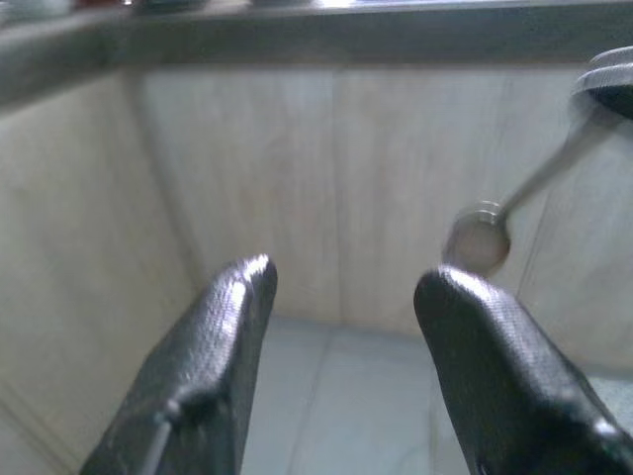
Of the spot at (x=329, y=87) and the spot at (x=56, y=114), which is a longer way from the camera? the spot at (x=329, y=87)
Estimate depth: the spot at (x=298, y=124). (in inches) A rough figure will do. about 32 in
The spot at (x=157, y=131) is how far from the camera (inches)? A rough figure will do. about 31 in
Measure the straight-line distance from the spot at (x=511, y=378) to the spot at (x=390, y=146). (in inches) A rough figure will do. about 30 in
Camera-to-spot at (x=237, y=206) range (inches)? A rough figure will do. about 40 in
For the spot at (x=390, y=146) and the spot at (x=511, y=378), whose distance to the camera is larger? the spot at (x=390, y=146)
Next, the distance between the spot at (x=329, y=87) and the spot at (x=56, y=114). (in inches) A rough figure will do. about 17 in
